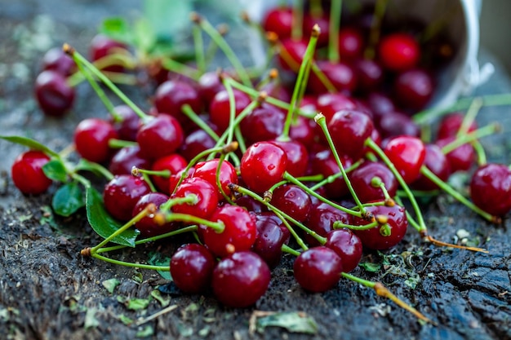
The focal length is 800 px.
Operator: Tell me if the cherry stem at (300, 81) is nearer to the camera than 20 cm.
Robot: nope
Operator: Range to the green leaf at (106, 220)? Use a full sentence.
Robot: The camera is separated from the green leaf at (106, 220) by 29 cm.
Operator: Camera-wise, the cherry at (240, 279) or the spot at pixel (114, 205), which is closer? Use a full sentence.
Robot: Of the cherry at (240, 279) and the spot at pixel (114, 205), the shallower in depth is the cherry at (240, 279).
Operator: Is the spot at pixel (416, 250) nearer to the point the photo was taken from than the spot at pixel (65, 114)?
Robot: yep
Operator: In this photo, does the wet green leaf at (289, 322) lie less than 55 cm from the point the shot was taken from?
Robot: yep
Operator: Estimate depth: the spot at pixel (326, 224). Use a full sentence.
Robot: In this image, the depth of the spot at pixel (326, 224) is roughly 28 cm.
